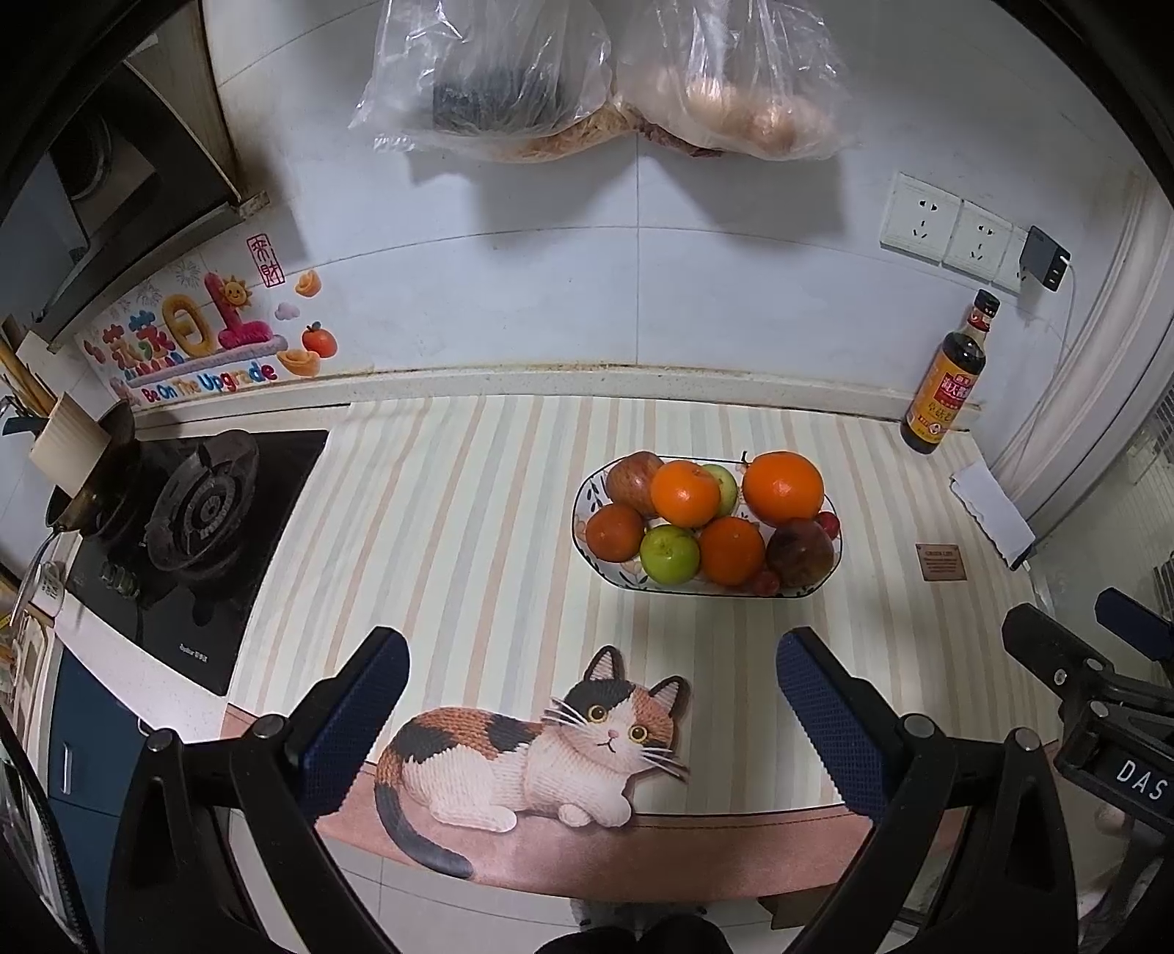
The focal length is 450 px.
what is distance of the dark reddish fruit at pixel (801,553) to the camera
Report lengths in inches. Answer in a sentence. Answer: Looking through the camera, the dark reddish fruit at pixel (801,553) is about 14.2 in away.
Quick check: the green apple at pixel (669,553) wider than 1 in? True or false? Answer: True
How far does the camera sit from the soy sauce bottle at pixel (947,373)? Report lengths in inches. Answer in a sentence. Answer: The distance between the lens and the soy sauce bottle at pixel (947,373) is 15.9 in.
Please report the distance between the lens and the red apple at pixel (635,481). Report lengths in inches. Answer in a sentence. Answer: The distance from the camera to the red apple at pixel (635,481) is 16.3 in.
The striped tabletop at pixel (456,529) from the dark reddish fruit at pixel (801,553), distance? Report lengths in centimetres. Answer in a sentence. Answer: The distance from the striped tabletop at pixel (456,529) to the dark reddish fruit at pixel (801,553) is 34.9 cm.
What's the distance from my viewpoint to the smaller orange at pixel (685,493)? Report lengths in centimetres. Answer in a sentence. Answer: The distance between the lens and the smaller orange at pixel (685,493) is 36.8 cm.
